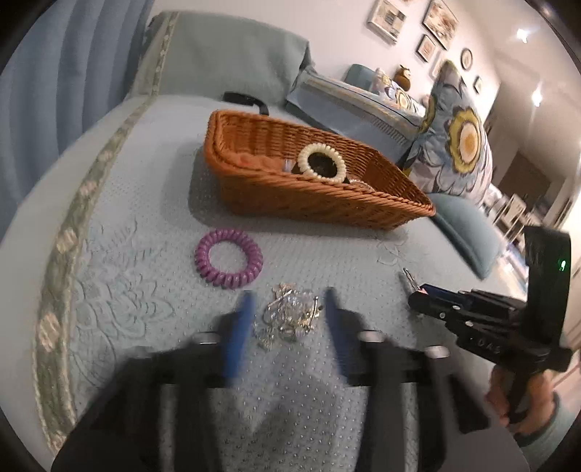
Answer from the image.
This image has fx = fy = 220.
(1) Tell me the distance between the camera and the teal bolster near <465, 232>. I need it in cm.
Solution: 39.4 cm
(2) Tell me the distance between the camera and the surface at <170, 310>. I need it in cm.
Solution: 12.3 cm
(3) Tell me the distance between the camera and the surface at <342, 162>. I need it in cm.
Solution: 23.0 cm
(4) Tell me the distance between the camera and the brown wicker basket near <320, 203>. I need it in cm.
Solution: 20.9 cm
(5) Tell me the distance between the camera and the surface at <190, 403>. I need it in cm.
Solution: 4.7 cm
(6) Tell me the distance between the camera and the surface at <280, 240>. I need it in cm.
Solution: 20.4 cm
(7) How far into the scene is the surface at <354, 108>, counting from the camera in cm?
Solution: 64.7 cm
